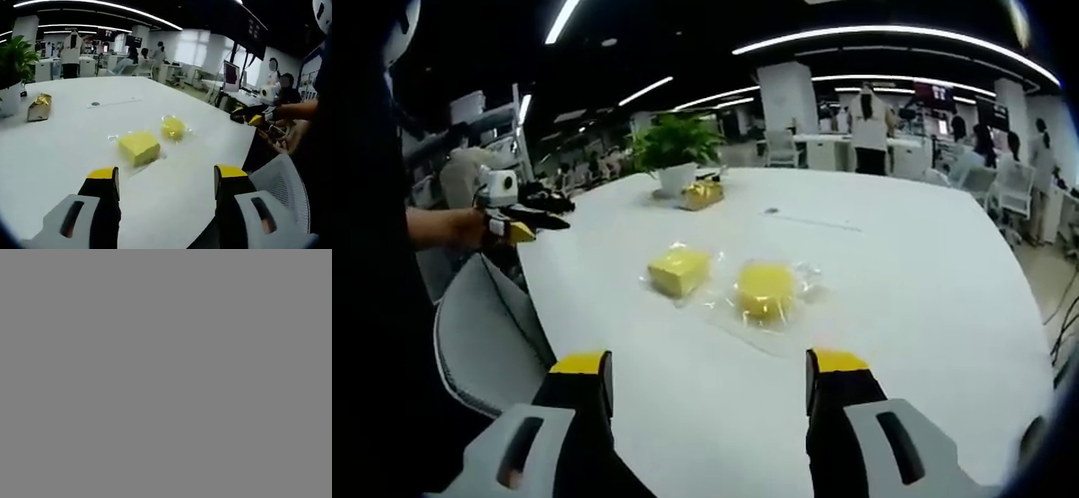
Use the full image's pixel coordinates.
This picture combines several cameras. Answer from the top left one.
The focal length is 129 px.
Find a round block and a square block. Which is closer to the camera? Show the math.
Round block: at (173, 127), depth ≈ 41.3 cm
Square block: at (139, 147), depth ≈ 28.8 cm
Comparison: 28.8 < 41.3
Answer: square block
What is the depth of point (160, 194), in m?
0.22
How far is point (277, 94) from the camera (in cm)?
29.7
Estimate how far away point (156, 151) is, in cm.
32.0
